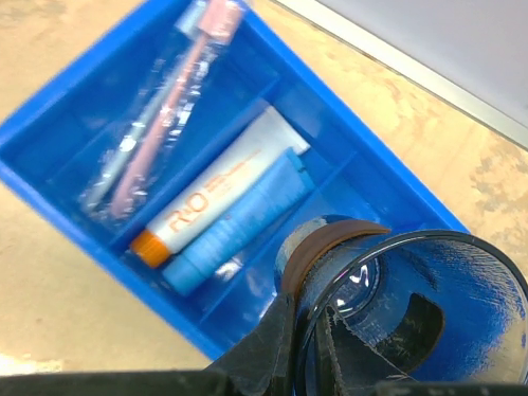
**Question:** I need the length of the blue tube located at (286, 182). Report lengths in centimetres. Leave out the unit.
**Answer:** 15.1

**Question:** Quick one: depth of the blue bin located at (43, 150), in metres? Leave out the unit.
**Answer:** 0.286

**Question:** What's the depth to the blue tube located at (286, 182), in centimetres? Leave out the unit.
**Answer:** 35.7

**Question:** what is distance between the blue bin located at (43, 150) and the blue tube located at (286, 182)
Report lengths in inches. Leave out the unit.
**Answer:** 7.1

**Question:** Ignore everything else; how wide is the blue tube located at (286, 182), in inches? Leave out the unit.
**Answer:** 1.2

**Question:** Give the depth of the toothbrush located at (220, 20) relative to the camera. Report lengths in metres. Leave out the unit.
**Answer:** 0.275

